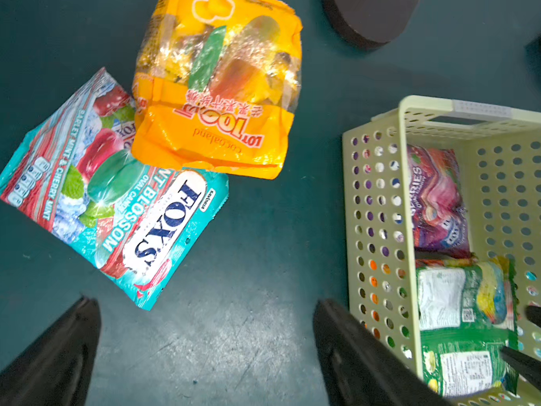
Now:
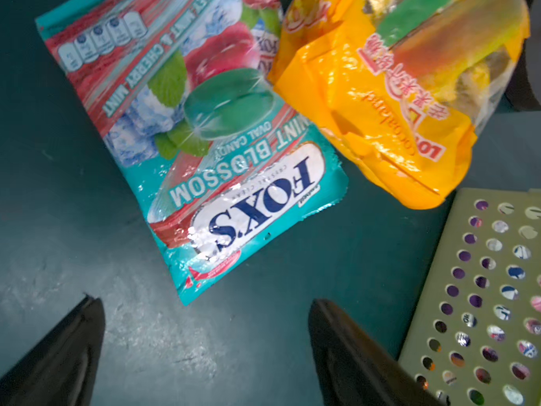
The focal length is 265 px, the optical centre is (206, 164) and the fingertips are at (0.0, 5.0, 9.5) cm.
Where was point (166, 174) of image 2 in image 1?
[95, 236]
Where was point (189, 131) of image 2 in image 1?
[96, 205]
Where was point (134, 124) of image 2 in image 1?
[63, 217]
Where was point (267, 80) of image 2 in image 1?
[131, 152]
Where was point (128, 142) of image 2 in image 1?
[65, 228]
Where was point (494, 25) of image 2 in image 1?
[264, 43]
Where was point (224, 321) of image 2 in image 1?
[184, 309]
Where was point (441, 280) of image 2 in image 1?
[351, 209]
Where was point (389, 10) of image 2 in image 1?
[191, 71]
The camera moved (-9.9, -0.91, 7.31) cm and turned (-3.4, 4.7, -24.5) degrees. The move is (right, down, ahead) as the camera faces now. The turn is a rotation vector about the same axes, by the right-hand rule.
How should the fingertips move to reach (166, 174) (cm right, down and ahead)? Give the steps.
Match in image 1: (95, 236)
Lens distortion: small
Without the rotation = (95, 236) rotated by (3.4, -4.7, 24.5) degrees = (53, 164)
Parallax in x = 53 − 166 = -113 px
Pixels from centre = 53 − 206 = -153 px
Depth = (focal length × move right − pixels from centre × move ahead) ÷ parallax = (265 × (-9.9) − (-153) × 7.31) ÷ (-113) = (-2623.5 − (-1118.43)) ÷ (-113) = -1505.07 ÷ (-113) = 13.3 cm
Right of the camera = (x − centre x) × depth ÷ focal length = (166 − 206) × 13.3 ÷ 265 = -2.0 cm
Down from the camera = (y − centre y) × depth ÷ focal length = (174 − 164) × 13.3 ÷ 265 = 0.5 cm
Offset = (right, down, depth) − fingertips = (-2.0, 0.5, 13.3) − (0.0, 5.0, 9.5) = (-2.0, -4.5, 3.8) cm
Between the fingers? no
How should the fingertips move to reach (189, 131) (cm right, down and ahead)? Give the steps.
Match in image 1: (96, 205)
Lens distortion: small
Without the rotation = (96, 205) rotated by (3.4, -4.7, 24.5) degrees = (66, 135)
Parallax in x = 66 − 189 = -123 px
Pixels from centre = 66 − 206 = -140 px
Depth = (focal length × move right − pixels from centre × move ahead) ÷ parallax = (265 × (-9.9) − (-140) × 7.31) ÷ (-123) = (-2623.5 − (-1023.4)) ÷ (-123) = -1600.1 ÷ (-123) = 13.0 cm
Right of the camera = (x − centre x) × depth ÷ focal length = (189 − 206) × 13.0 ÷ 265 = -0.8 cm
Down from the camera = (y − centre y) × depth ÷ focal length = (131 − 164) × 13.0 ÷ 265 = -1.6 cm
Offset = (right, down, depth) − fingertips = (-0.8, -1.6, 13.0) − (0.0, 5.0, 9.5) = (-0.8, -6.6, 3.5) cm
Between the fingers? no
